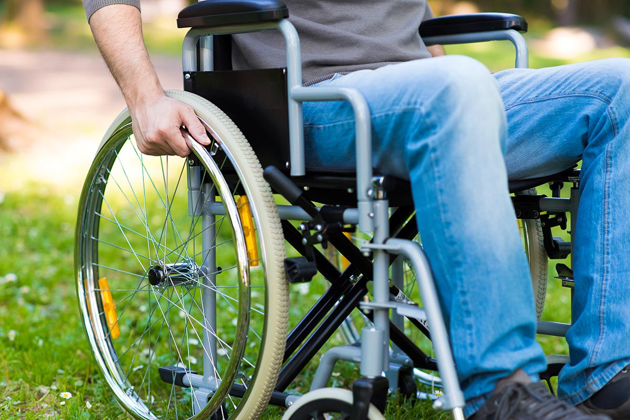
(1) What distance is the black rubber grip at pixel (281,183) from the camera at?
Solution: 1.89 m
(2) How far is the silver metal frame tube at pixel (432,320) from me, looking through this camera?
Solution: 1.72 m
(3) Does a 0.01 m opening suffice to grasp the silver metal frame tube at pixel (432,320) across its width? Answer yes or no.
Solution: no
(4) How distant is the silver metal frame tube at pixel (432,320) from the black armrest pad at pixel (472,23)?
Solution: 0.96 m
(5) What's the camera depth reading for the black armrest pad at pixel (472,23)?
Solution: 2.46 m
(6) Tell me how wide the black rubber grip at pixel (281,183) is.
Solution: 0.03 m
